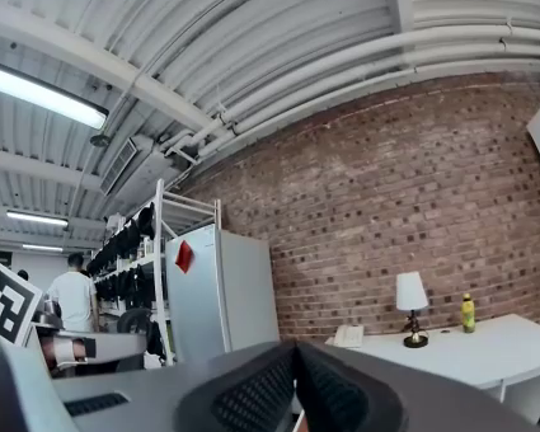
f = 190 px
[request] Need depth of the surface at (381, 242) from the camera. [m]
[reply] 1.078 m from the camera.
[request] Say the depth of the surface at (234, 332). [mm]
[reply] Depth: 915 mm.
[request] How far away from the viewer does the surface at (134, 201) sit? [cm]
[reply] About 273.1 cm from the camera.
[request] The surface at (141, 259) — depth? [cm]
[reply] It's roughly 133.8 cm from the lens.
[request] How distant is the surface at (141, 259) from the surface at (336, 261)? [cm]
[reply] About 144.3 cm.
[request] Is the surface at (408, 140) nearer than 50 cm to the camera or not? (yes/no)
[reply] No.
